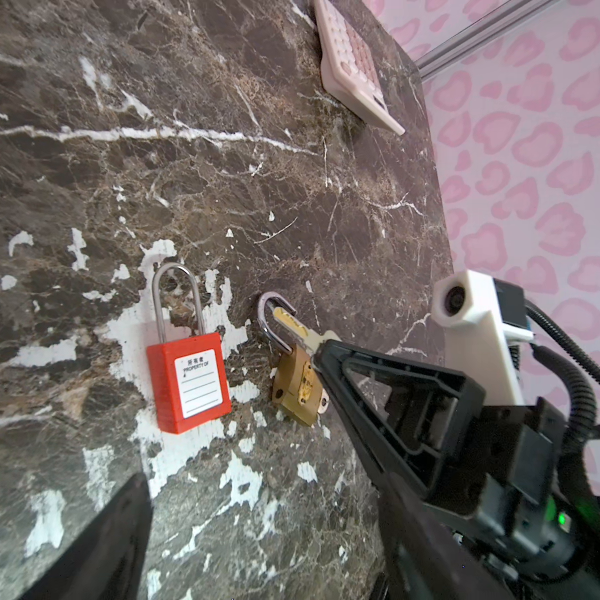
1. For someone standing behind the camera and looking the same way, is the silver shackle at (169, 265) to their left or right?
left
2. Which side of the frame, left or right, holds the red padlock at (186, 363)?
left
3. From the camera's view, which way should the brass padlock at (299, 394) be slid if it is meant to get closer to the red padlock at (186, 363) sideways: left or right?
left
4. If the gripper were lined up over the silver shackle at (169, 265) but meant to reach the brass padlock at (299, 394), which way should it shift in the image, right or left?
right
